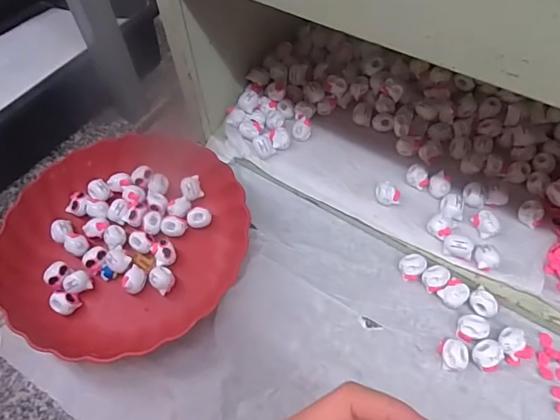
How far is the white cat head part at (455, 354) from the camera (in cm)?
39.0
